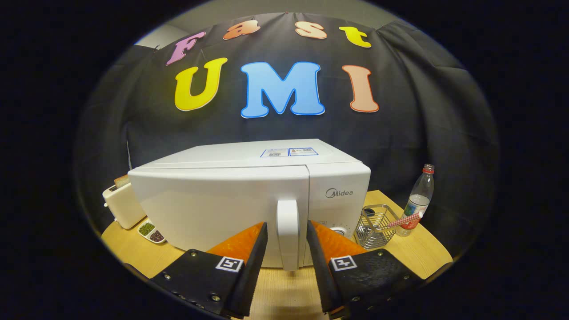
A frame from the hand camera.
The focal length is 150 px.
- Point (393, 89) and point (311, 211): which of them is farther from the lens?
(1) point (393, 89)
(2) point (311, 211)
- (1) point (393, 89)
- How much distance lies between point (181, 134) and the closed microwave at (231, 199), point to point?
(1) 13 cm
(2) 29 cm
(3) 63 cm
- (3) 63 cm
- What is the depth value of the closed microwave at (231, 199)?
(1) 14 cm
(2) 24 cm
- (1) 14 cm
